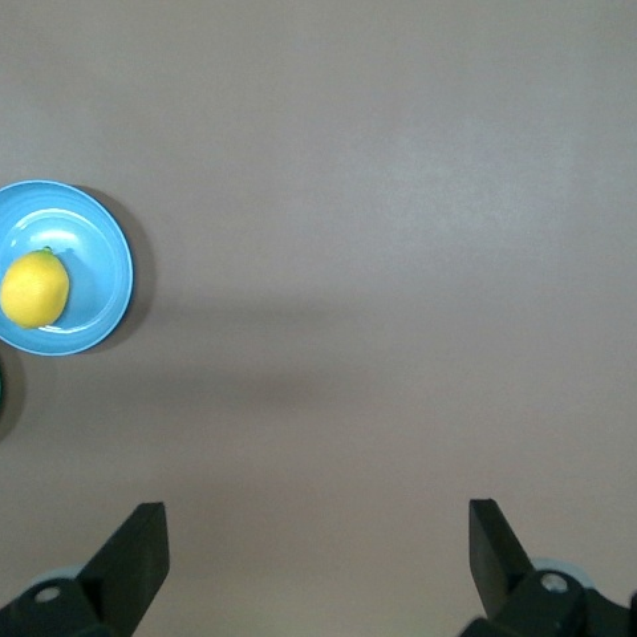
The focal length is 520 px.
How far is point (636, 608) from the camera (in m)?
0.097
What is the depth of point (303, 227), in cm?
59.2
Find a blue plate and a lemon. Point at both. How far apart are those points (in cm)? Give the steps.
Blue plate: at (29, 215), depth ≈ 58.9 cm
Lemon: at (36, 284), depth ≈ 55.3 cm
Difference across the image ≈ 8.8 cm
Depth difference = 58.9 - 55.3 = 3.6 cm
Straight-line distance = sqrt(difference across the image^2 + depth difference^2) = sqrt(8.8^2 + 3.6^2) = 9.5 cm
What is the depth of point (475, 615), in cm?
65.5
